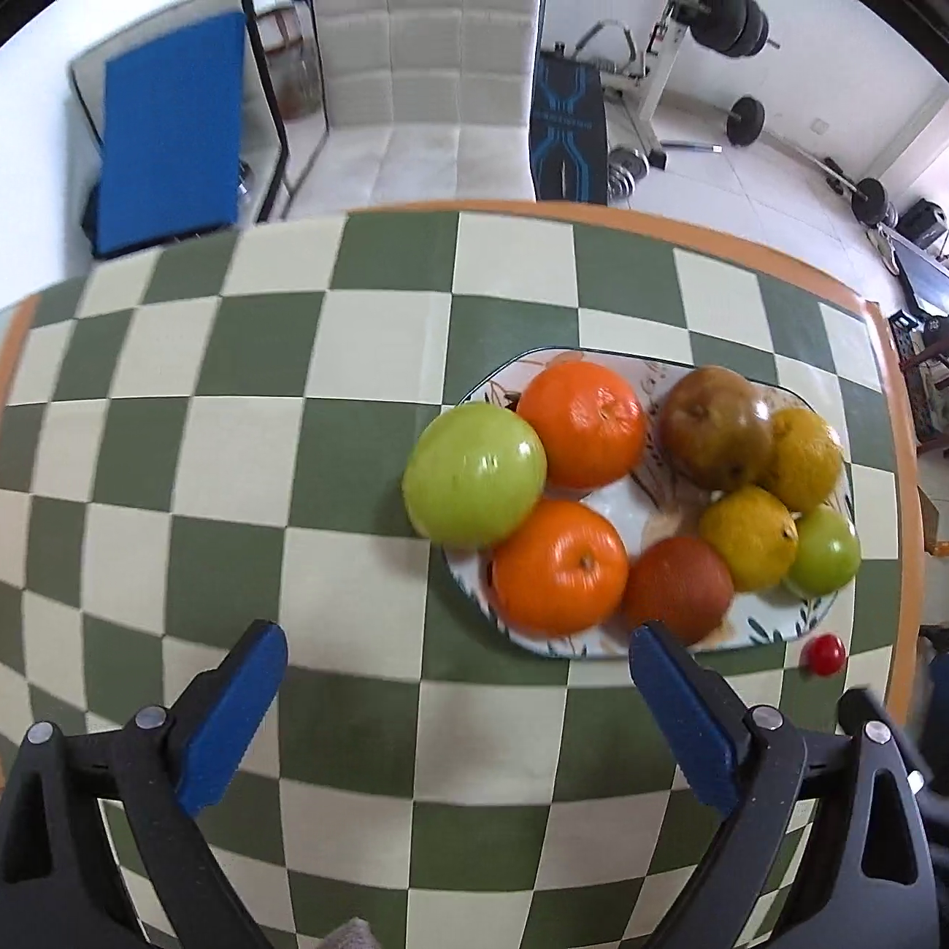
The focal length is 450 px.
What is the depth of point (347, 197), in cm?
60.9
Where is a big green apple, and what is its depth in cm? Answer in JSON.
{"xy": [475, 475], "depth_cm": 16.3}
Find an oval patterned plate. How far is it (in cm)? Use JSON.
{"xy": [625, 512], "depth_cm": 22.9}
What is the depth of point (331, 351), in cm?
24.7
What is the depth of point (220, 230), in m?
0.581
